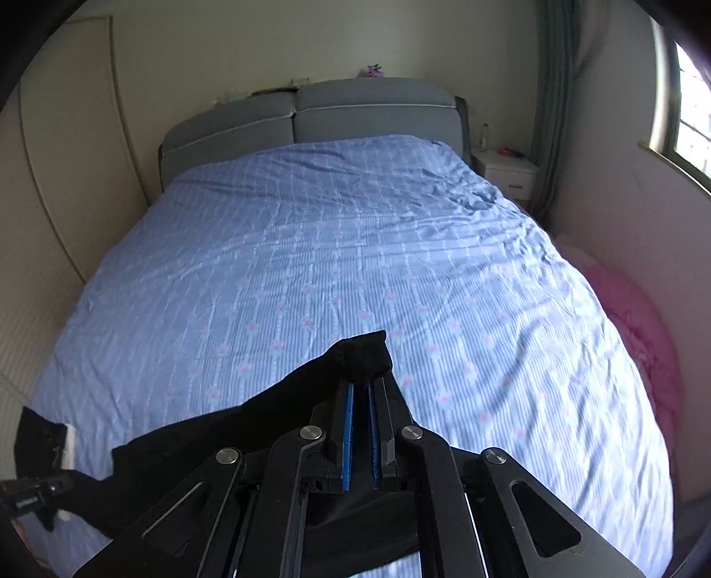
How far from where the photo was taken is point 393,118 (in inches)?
48.38

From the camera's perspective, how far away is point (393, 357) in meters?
0.461

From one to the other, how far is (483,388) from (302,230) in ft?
1.971

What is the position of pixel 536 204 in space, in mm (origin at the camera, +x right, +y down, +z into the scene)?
(1194, -672, 1476)

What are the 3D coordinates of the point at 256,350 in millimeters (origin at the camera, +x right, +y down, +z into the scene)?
(-190, 85, 481)

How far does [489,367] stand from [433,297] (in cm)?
18.7

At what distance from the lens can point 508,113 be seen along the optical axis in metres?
1.377

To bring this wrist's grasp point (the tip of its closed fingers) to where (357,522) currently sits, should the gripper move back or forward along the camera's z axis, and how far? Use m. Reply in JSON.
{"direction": "forward", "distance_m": 0.146}

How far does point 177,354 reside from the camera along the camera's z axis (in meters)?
0.474

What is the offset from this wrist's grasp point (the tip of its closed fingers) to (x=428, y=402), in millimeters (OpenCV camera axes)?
(109, 117, 273)

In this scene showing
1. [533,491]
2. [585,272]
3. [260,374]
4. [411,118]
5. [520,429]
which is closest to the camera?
[533,491]

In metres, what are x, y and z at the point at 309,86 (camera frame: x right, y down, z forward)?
(-0.273, -1.227, 1.167)

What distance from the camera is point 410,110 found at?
4.022 feet

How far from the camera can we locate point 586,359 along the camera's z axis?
0.412 meters

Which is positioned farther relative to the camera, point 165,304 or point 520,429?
point 165,304

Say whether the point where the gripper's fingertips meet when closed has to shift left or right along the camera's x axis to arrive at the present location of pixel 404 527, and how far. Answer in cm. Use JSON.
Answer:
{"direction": "right", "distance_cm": 5.8}

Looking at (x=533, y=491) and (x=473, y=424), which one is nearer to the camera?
(x=533, y=491)

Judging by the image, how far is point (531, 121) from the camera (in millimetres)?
1192

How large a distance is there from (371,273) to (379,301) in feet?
0.277

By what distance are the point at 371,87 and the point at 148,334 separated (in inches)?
60.95

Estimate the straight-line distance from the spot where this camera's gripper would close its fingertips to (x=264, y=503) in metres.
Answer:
0.086

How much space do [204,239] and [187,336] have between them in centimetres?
39.8

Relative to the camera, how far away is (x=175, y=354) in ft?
1.553

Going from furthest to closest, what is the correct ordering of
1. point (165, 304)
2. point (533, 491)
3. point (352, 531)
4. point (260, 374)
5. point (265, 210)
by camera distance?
1. point (265, 210)
2. point (165, 304)
3. point (260, 374)
4. point (352, 531)
5. point (533, 491)

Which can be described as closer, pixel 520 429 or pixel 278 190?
pixel 520 429

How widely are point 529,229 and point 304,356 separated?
0.735 m

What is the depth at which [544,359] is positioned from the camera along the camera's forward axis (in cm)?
42.9
